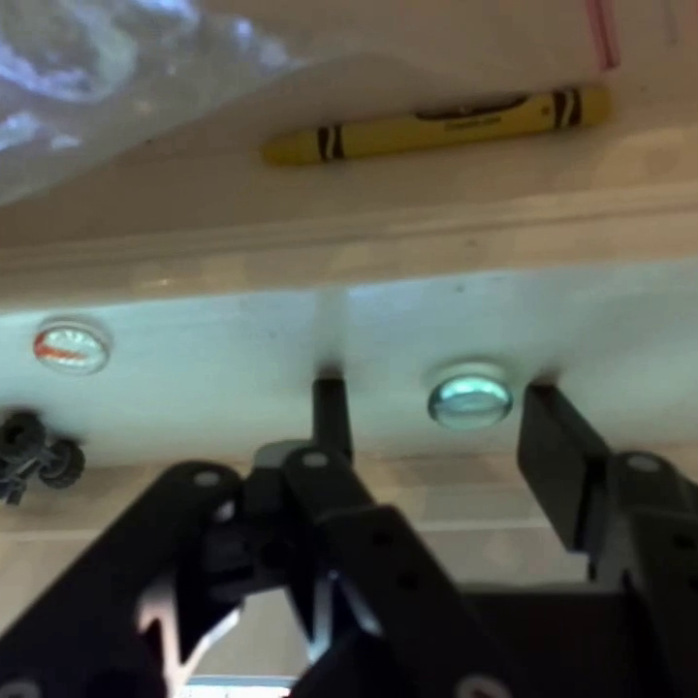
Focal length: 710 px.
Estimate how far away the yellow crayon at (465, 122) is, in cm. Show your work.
Real size ≈ 9.1 cm
Edge pixels: (260, 153), (611, 101)
Size in the image = √((611 - 260)² + (153 - 101)²) = 355 px
Depth = focal length · real size / size in the image = 710 · 9.1 / 355 = 18.2 cm
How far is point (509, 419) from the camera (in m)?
0.175
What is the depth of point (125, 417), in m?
0.185
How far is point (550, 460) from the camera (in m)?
0.146
